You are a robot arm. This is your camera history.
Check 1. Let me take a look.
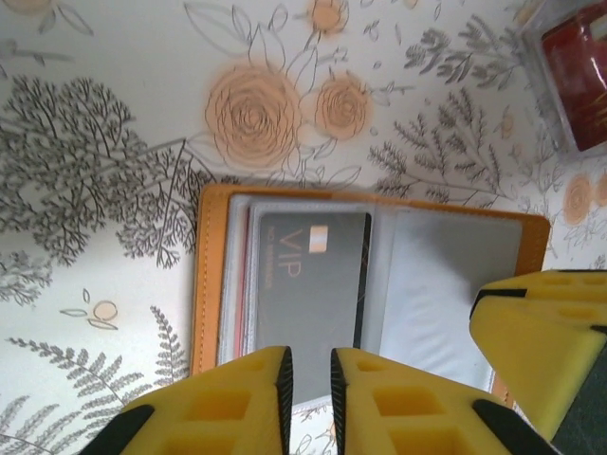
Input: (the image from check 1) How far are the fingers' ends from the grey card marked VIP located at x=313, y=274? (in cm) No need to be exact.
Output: 7 cm
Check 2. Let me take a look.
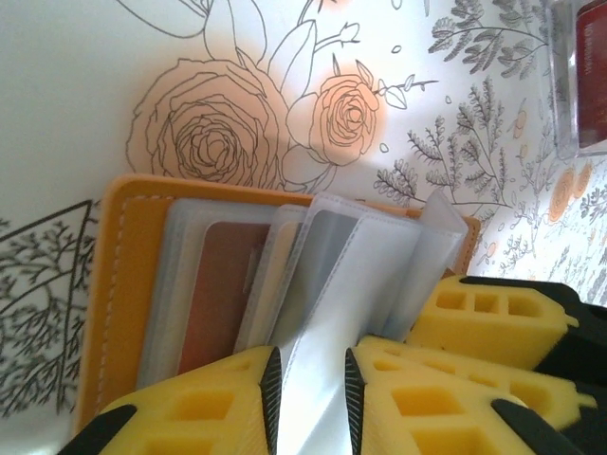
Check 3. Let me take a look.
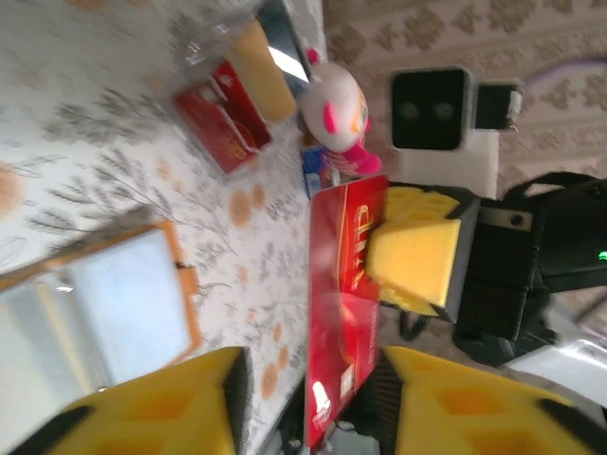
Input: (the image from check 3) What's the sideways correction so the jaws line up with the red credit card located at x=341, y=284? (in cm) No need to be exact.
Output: Right 1 cm
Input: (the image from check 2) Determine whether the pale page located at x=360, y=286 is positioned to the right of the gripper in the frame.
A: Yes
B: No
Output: A
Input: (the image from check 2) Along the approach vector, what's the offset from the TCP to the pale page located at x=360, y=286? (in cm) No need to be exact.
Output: 2 cm
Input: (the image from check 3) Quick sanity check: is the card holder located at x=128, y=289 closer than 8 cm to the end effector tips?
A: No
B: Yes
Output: A
